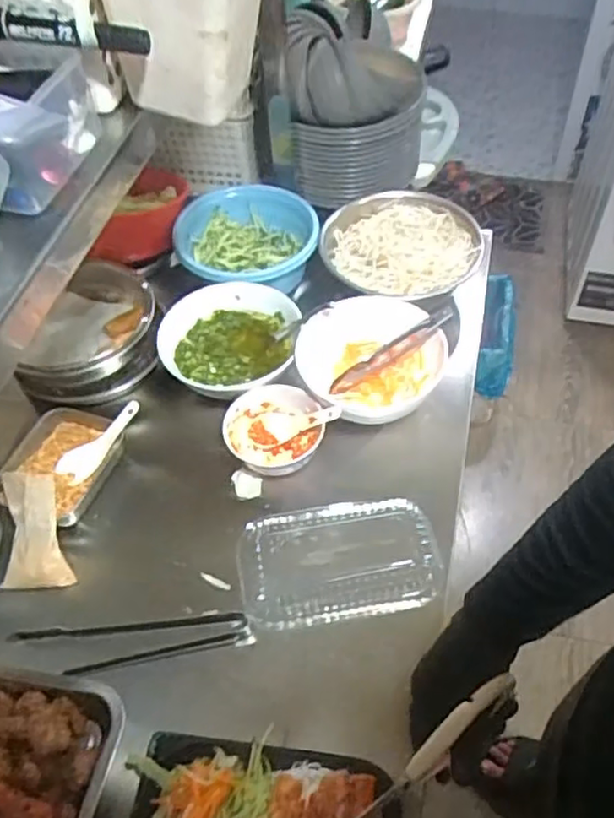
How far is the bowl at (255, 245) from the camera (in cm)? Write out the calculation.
Endpoints: (172, 238), (319, 238)
Physical span ≈ 20.6 cm
Span in pixels = 319 - 172 = 147 px
Focal length ≈ 660 px
Distance = focal length * physical span / span in pixels = 660 * 20.6 / 147 = 92.5 cm
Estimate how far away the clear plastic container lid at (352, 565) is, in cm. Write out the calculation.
Endpoints: (239, 580), (438, 546)
Physical span ≈ 21.3 cm
Span in pixels = sqrt((438 - 239)^2 + (580 - 546)^2) = 202 px
Distance = focal length * physical span / span in pixels = 660 * 21.3 / 202 = 69.6 cm
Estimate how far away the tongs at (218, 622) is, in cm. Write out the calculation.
Endpoints: (12, 640), (245, 617)
Physical span ≈ 23.2 cm
Span in pixels = sqrt((245 - 12)^2 + (640 - 617)^2) = 234 px
Distance = focal length * physical span / span in pixels = 660 * 23.2 / 234 = 65.4 cm
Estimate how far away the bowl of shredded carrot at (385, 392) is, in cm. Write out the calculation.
Endpoints: (294, 359), (450, 359)
Physical span ≈ 18.8 cm
Span in pixels = 450 - 294 = 156 px
Distance = focal length * physical span / span in pixels = 660 * 18.8 / 156 = 79.5 cm
